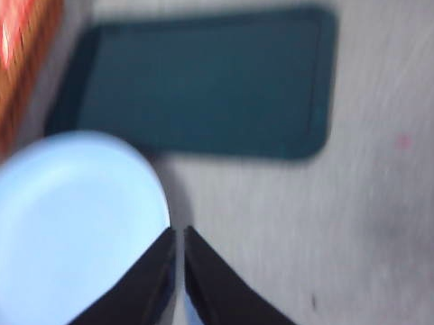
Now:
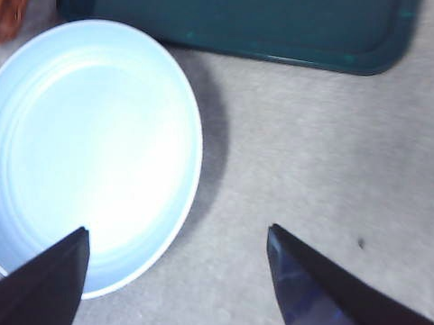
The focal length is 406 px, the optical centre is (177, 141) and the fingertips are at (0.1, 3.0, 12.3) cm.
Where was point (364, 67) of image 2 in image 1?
[295, 154]
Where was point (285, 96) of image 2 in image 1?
[237, 185]
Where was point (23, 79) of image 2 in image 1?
[10, 189]
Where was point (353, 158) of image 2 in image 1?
[297, 230]
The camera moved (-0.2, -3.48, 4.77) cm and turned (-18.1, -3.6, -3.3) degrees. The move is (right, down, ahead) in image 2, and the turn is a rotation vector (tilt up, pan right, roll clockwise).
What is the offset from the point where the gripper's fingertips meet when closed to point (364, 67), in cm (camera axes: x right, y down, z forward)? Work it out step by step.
Same point in image 1: (295, 154)
Lens distortion: small
Corrected for the turn = (295, 154) rotated by (18.1, 3.6, 3.3) degrees = (331, 30)
Disparity in y = 30 − 67 = -37 px
Pixels from centre = 30 − 141 = -111 px
Depth = (focal length × move down − pixels from centre × move ahead) ÷ disparity = (406 × (-3.48) − (-111) × 4.77) ÷ (-37) = (-1412.88 − (-529.47)) ÷ (-37) = -883.41 ÷ (-37) = 23.9 cm
Right of the camera ≈ 10.8 cm
Down from the camera ≈ -4.3 cm
Offset = (right, down, depth) − fingertips = (10.8, -4.3, 23.9) − (0.1, 3.0, 12.3) = (10.7, -7.3, 11.6) cm
If I closed now, would that point be between the fingertips? no
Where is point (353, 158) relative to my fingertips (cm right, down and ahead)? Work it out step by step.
Same point in image 1: (297, 230)
Lens distortion: small
Corrected for the turn = (297, 230) rotated by (18.1, 3.6, 3.3) degrees = (321, 108)
Disparity in y = 108 − 158 = -50 px
Pixels from centre = 108 − 141 = -33 px
Depth = (focal length × move down − pixels from centre × move ahead) ÷ disparity = (406 × (-3.48) − (-33) × 4.77) ÷ (-50) = (-1412.88 − (-157.41)) ÷ (-50) = -1255.47 ÷ (-50) = 25.1 cm
Right of the camera = (x − centre x) × depth ÷ focal length = (353 − 177) × 25.1 ÷ 406 = 10.9 cm
Down from the camera = (y − centre y) × depth ÷ focal length = (158 − 141) × 25.1 ÷ 406 = 1.1 cm
Offset = (right, down, depth) − fingertips = (10.9, 1.1, 25.1) − (0.1, 3.0, 12.3) = (10.8, -1.9, 12.8) cm
If I closed now, would that point be between the fingertips? no
